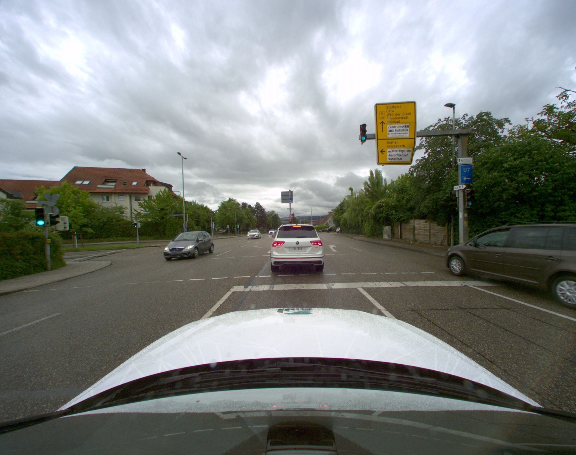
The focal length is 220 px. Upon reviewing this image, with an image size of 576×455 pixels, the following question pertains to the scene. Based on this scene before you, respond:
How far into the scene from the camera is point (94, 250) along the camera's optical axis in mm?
23396

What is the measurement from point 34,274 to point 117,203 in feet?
125

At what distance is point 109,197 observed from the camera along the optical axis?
131 ft

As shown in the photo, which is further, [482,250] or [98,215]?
[98,215]

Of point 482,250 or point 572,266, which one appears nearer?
point 572,266

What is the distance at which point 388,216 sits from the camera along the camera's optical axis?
22215 millimetres

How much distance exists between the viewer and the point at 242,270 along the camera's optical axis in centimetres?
780

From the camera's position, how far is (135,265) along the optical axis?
11.1m

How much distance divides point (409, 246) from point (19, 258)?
20.4 meters

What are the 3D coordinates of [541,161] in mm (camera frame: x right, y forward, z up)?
(9465, 8166, 2430)

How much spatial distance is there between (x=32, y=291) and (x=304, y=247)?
832 centimetres

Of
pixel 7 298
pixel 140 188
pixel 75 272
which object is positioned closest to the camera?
pixel 7 298

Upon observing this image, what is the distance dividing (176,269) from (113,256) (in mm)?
13106

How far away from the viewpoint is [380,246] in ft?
53.8

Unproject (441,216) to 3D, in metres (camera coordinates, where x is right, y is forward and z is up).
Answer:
(9.90, 14.30, 0.64)

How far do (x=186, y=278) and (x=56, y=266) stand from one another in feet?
29.5

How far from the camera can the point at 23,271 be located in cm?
881

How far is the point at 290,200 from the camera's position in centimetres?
3698

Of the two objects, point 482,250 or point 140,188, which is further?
point 140,188

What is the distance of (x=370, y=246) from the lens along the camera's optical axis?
16548 mm

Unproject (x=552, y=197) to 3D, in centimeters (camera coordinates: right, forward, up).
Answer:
(1052, 870, 114)

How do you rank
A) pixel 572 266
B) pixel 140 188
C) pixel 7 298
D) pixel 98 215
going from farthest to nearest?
pixel 140 188, pixel 98 215, pixel 7 298, pixel 572 266

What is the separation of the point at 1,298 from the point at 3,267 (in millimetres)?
3677
